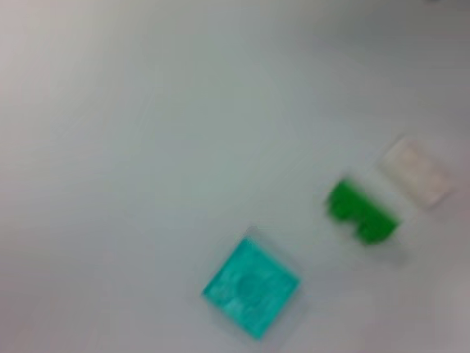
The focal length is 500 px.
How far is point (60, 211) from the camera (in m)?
0.242
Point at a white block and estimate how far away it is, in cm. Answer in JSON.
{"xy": [417, 172], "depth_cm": 23.4}
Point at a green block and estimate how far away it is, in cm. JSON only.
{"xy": [361, 213], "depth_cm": 22.3}
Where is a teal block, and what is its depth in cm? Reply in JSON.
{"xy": [250, 286], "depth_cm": 22.1}
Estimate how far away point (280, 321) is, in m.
0.224
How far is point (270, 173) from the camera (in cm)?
24.2
